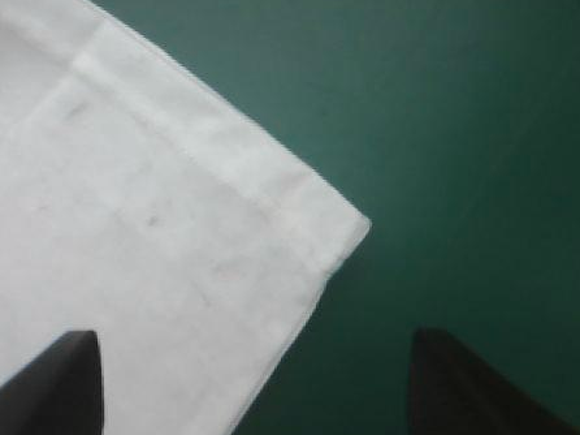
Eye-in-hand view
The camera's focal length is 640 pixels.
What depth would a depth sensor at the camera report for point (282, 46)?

roughly 22.2 centimeters

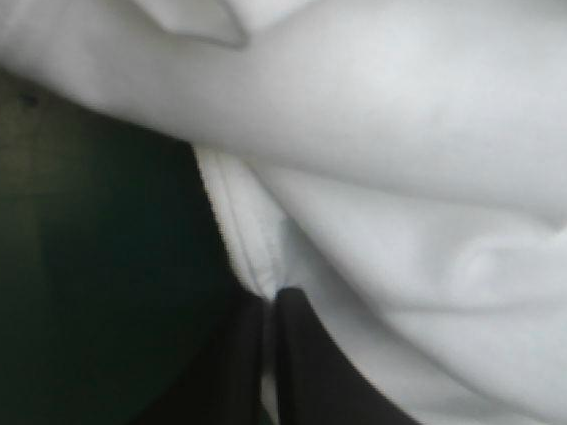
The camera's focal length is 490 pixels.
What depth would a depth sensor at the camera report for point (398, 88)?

roughly 9.2 centimeters

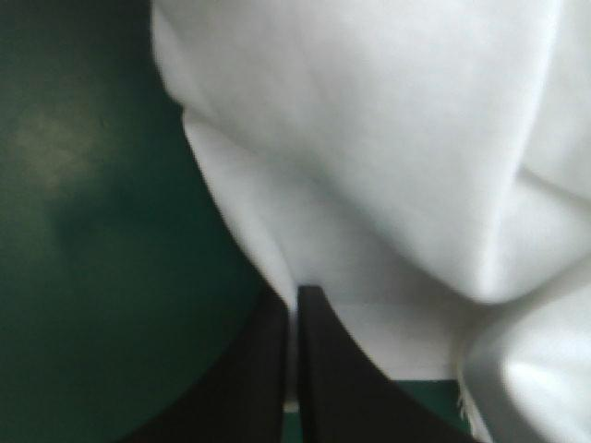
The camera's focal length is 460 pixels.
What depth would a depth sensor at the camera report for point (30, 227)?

roughly 10.1 centimeters

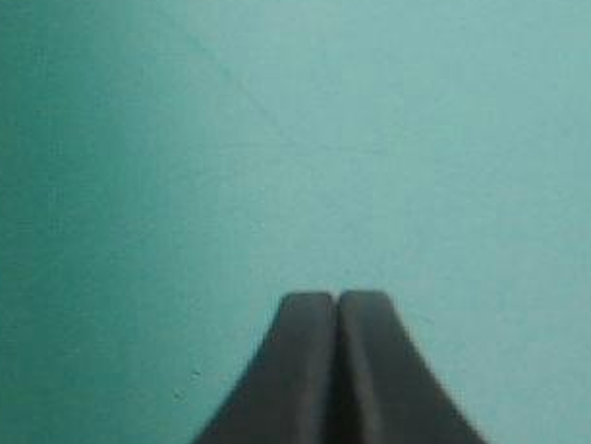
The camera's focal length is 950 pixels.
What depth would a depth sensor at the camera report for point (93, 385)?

roughly 46.1 centimeters

